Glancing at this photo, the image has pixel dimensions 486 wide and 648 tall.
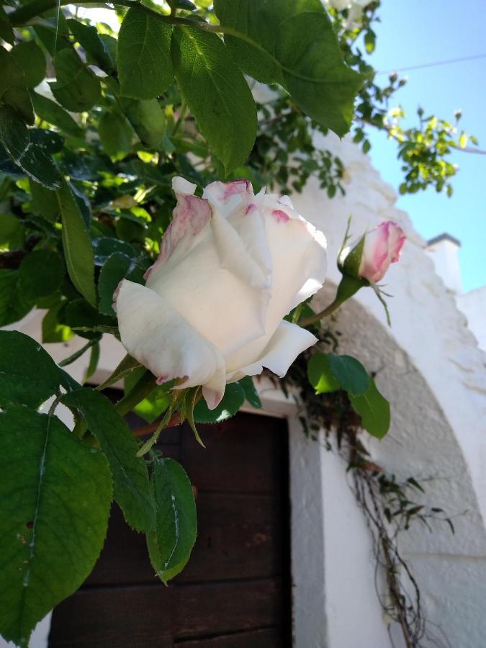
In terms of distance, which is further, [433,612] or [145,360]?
[433,612]

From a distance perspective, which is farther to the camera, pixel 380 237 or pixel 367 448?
pixel 367 448

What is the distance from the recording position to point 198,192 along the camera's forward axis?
512 mm

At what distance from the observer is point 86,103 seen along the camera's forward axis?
53cm

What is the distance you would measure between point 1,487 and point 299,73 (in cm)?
27

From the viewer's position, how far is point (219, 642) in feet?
4.33

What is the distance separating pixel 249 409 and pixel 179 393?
1.33m

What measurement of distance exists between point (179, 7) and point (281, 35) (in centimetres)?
9

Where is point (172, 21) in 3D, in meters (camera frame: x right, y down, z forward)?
(-0.05, -0.19, 0.32)

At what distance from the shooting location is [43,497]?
0.21 metres

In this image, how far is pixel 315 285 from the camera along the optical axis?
12.0 inches

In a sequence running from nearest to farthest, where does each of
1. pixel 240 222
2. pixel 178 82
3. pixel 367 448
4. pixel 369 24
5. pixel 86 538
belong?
pixel 86 538
pixel 240 222
pixel 178 82
pixel 369 24
pixel 367 448

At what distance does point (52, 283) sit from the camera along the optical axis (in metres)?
0.64

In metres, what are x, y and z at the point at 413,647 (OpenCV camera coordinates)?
(0.53, 1.00, 1.54)

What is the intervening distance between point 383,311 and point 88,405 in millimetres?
1506

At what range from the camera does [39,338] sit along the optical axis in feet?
3.46

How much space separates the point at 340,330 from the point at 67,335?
43.5 inches

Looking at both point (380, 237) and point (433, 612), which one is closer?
point (380, 237)

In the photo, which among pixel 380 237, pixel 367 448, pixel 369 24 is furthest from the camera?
pixel 367 448

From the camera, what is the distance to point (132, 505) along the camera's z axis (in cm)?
25

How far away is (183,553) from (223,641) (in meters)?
1.18

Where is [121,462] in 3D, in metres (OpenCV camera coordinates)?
(-0.06, 0.07, 0.26)

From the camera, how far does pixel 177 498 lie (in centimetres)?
39
